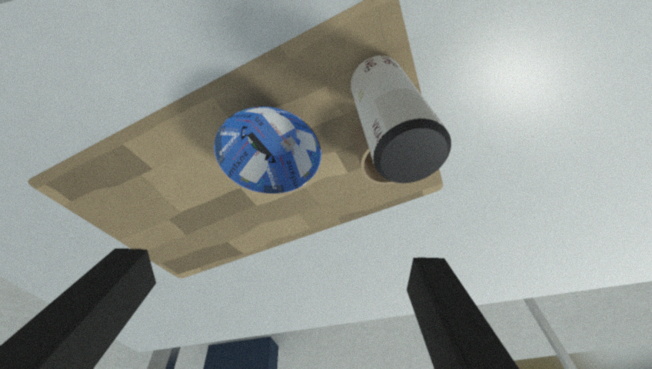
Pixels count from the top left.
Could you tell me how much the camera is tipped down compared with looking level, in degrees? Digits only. 49
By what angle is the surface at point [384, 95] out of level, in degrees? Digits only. 90
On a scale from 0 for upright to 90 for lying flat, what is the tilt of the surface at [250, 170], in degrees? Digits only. 33
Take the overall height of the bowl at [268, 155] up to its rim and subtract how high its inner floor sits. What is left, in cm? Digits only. 3.9
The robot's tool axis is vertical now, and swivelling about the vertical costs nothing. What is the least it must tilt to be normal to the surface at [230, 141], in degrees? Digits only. 56
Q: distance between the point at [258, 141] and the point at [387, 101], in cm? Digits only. 17.0
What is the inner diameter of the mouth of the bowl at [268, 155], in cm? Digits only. 10.5
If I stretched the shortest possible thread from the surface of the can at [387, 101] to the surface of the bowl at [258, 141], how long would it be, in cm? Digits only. 4.6
